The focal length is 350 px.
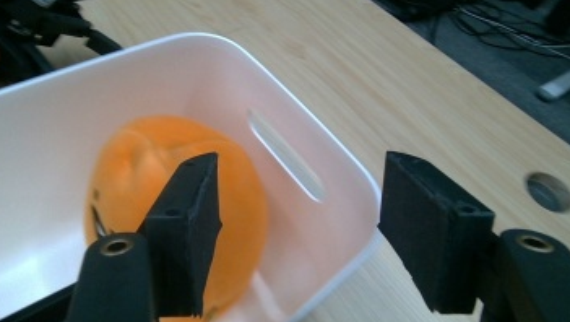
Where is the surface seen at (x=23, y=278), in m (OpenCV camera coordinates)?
(-0.201, 0.091, 0.263)

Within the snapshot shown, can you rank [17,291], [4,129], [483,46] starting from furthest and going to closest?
[483,46]
[17,291]
[4,129]

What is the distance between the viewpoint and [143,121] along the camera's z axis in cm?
19.0

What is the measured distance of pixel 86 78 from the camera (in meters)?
0.20

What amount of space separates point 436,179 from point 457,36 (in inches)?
72.93

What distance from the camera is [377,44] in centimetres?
49.1

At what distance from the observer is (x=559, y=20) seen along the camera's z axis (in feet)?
5.68

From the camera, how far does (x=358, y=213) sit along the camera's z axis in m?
0.20

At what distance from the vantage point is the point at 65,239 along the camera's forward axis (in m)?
0.28

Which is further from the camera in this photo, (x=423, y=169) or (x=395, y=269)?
(x=395, y=269)

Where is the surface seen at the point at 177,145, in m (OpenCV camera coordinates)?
(-0.055, -0.008, 0.178)

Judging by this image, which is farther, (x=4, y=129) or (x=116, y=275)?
(x=4, y=129)

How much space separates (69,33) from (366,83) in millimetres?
345

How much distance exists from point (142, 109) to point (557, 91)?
5.681 feet

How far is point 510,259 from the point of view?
0.06 meters

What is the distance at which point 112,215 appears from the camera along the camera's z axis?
0.555 ft

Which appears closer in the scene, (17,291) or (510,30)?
(17,291)

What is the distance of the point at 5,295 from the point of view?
256 millimetres

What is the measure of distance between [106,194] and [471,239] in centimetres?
16.1

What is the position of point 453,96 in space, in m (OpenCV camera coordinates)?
(0.212, -0.081, 0.449)

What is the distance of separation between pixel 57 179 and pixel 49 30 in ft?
0.63

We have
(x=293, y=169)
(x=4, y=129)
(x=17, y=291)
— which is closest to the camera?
(x=4, y=129)

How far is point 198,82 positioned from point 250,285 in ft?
0.54
